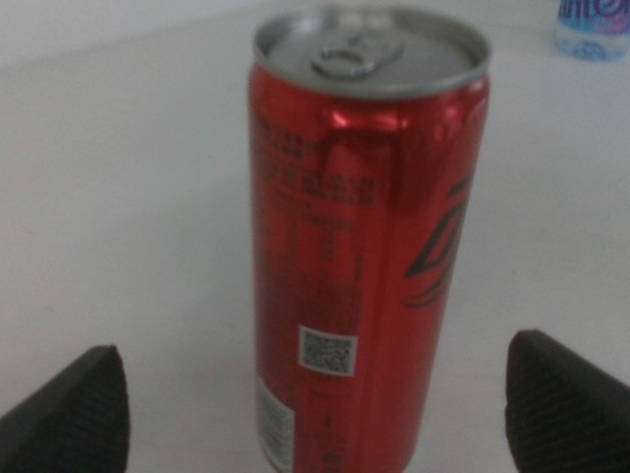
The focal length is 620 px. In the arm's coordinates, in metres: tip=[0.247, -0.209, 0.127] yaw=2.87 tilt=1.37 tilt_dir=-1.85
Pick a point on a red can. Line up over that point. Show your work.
Red can: pixel (371, 82)
Spot straight below the gripper: below the image
Error right in the image ≈ 0.010 m
Error up in the image ≈ 0.044 m
Image right, in the arm's axes = (cos(yaw), sin(yaw)) = (cos(2.87), sin(2.87)) = (-0.963, 0.268)
Image up, in the arm's axes = (-sin(yaw), cos(yaw)) = (-0.268, -0.963)
Move = error right × image right + error up × image up = 0.010 × (-0.963, 0.268) + 0.044 × (-0.268, -0.963) = (-0.021, -0.040) m
Target = tip + move = (0.247, -0.209) + (-0.021, -0.040) = (0.226, -0.249) m
Length of the move = √((-0.021)² + (-0.040)²) = 0.045 m
Lined up to begin with (within 0.02 m)? 0.045 ≥ 0.02, so no
